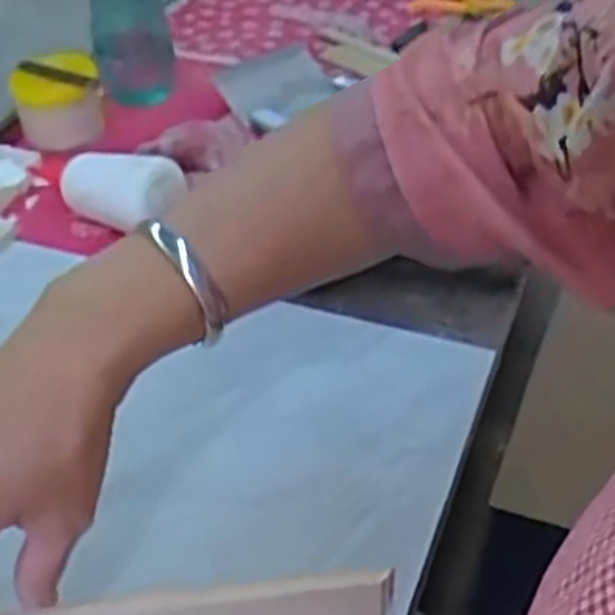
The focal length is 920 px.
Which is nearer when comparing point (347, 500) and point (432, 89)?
point (432, 89)

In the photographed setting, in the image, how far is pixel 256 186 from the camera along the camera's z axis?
39.1 cm

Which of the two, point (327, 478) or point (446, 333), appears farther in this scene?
point (446, 333)

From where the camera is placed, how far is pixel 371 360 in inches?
24.74

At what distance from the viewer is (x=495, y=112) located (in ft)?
1.269

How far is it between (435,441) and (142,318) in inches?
9.76

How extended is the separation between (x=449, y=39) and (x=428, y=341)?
11.19 inches

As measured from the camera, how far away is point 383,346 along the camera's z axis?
64.0cm

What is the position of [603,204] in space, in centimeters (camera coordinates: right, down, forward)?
(11.5, -4.0, 35.5)

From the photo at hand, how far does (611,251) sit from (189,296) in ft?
0.599

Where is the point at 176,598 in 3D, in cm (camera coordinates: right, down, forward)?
(-5.9, 13.1, 40.9)

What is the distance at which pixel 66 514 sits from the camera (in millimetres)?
376

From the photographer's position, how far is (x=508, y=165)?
15.36 inches

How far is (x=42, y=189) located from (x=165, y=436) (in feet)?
1.171

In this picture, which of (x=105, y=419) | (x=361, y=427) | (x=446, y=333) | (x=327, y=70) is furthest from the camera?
(x=327, y=70)

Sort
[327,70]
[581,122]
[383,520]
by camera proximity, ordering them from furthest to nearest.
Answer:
[327,70] > [383,520] > [581,122]

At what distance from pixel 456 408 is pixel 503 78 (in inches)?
10.23

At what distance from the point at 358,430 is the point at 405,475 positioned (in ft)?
0.154

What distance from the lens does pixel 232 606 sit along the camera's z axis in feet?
1.349

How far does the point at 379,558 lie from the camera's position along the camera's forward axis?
490 millimetres

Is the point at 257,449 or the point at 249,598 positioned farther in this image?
the point at 257,449

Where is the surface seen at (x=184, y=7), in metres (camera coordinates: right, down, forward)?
(-0.147, -0.361, 1.146)

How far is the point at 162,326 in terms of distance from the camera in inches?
14.97
